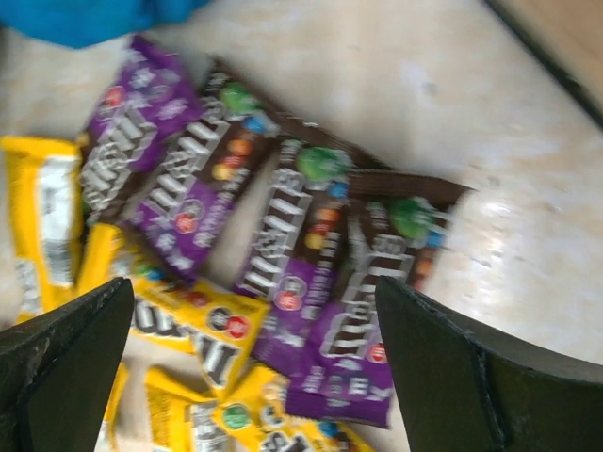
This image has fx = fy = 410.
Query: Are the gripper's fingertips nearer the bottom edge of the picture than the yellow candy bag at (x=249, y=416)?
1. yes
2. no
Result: 2.
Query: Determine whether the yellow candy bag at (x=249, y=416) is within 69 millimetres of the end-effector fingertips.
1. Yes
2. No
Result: 2.
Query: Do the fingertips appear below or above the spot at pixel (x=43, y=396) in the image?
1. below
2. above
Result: 2.
